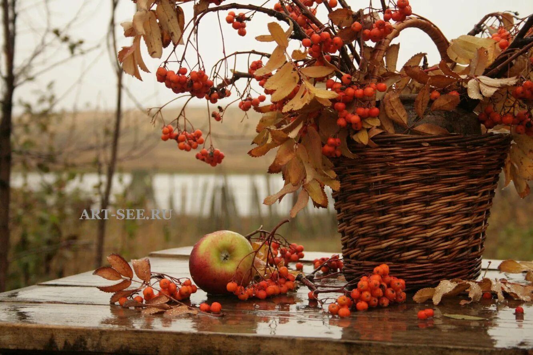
In the actual world, the basket handle near (396,32) is how far from the dried leaf near (153,36)? Give it in cm.
27.3
Quick check: the wicker basket near (417,205) wider than 10cm?
Yes.
Planning a pinch grasp: is the apple near (221,261) narrower than the 9cm finger gap?
Yes.
Wider than 4cm? I mean the basket handle near (396,32).
Yes.
what is distance between the apple near (221,261) and the wicker basket near (417,205)
Give it in cm.
23.7
At what distance from the camera does the apple near (221,261) appear? Give it in cm.
102.5
